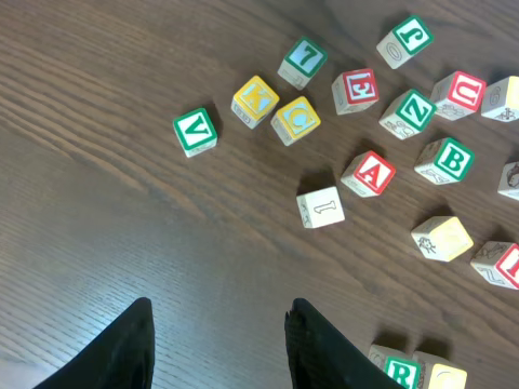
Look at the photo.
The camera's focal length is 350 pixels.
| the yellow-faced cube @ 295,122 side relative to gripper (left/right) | Right |
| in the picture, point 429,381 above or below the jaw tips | Below |
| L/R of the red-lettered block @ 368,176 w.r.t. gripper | Right |
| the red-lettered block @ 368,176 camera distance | 12.0 in |
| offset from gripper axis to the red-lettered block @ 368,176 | 5.1 in to the right, 1.9 in down |
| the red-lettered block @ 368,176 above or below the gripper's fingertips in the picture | Above |
